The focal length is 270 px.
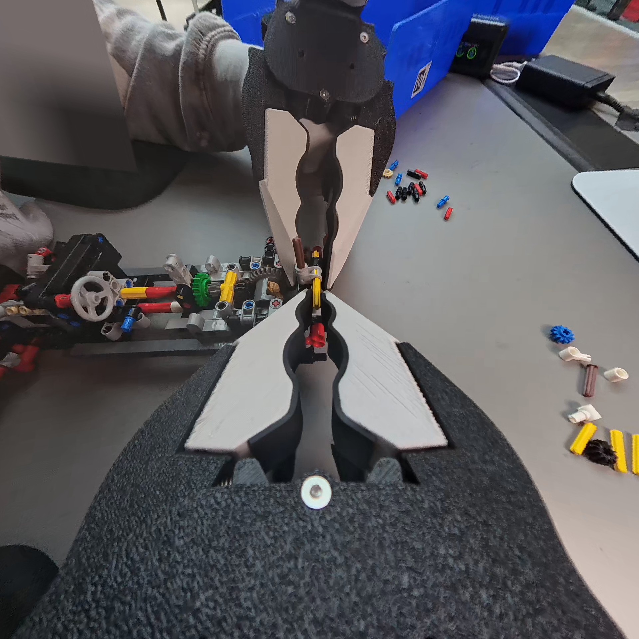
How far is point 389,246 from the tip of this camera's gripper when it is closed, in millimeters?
120

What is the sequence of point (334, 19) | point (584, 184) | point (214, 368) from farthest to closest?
point (584, 184), point (334, 19), point (214, 368)

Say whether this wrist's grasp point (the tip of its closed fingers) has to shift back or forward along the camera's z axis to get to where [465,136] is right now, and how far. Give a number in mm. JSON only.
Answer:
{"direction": "forward", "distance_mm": 190}

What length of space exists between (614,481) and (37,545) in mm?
307

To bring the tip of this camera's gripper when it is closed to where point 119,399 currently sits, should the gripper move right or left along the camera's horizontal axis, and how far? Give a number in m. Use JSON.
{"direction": "left", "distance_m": 0.126}

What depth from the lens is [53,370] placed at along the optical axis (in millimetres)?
178

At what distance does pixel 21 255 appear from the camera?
0.685 feet

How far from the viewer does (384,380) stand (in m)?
0.081

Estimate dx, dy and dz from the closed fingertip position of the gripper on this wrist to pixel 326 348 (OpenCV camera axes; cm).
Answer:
(0.4, 3.1, 0.2)

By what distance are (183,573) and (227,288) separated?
0.451 feet

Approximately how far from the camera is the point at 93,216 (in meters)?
0.255

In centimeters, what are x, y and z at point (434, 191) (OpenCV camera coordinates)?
(12.2, -13.6, 28.4)

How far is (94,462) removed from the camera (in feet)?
0.496

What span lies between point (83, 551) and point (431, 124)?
18.50 inches

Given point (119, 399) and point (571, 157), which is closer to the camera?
point (119, 399)

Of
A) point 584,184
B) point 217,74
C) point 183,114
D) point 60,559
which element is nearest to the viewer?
point 60,559

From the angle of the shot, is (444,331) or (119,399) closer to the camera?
(119,399)

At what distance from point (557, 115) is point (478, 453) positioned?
0.535m

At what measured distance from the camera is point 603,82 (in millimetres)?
372

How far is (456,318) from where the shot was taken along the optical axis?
0.672ft

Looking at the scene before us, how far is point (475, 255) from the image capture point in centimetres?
23.8

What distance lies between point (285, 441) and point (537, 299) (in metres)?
0.238

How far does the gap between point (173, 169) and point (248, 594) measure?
0.345 meters

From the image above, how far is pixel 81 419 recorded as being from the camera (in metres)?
0.163

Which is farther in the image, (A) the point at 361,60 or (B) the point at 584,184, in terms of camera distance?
(B) the point at 584,184

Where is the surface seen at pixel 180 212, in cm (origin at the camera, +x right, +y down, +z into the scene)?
(-13.5, -10.4, 26.1)

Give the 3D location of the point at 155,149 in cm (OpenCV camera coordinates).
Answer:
(-17.4, -18.1, 28.5)
